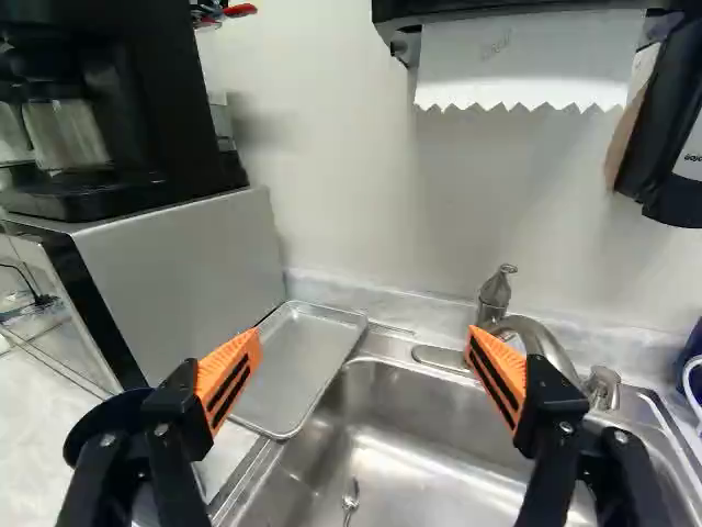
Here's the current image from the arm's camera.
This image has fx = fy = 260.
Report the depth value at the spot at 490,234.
20.0 inches
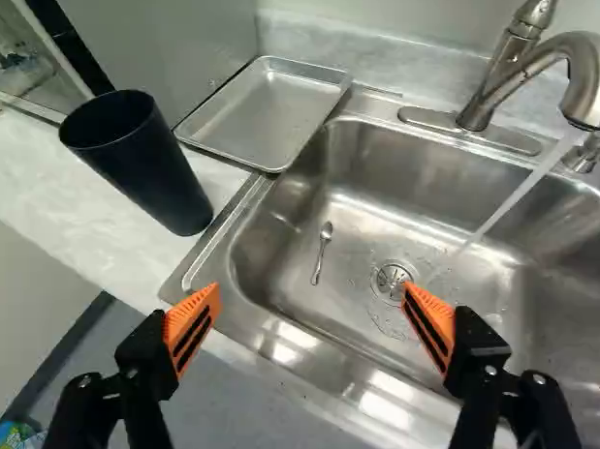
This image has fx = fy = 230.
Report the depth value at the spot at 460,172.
17.4 inches
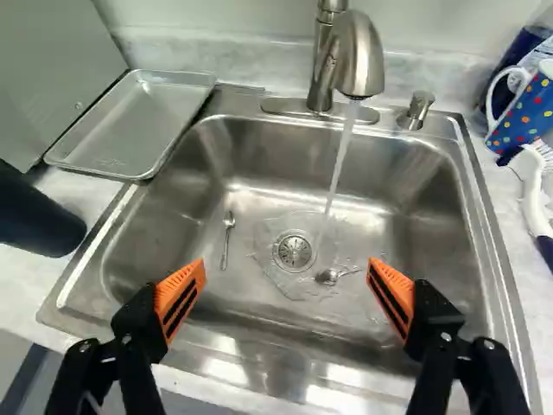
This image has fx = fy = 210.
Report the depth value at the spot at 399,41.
16.0 inches
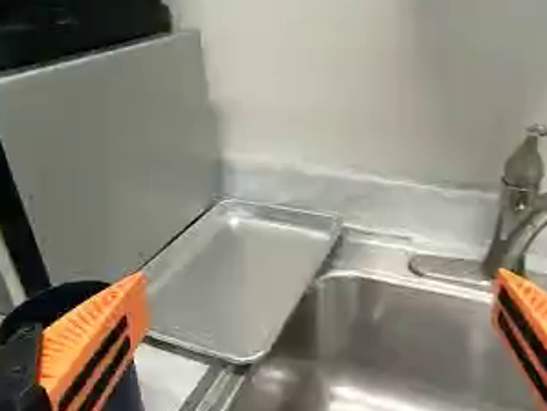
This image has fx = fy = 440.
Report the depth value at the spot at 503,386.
23.5 inches
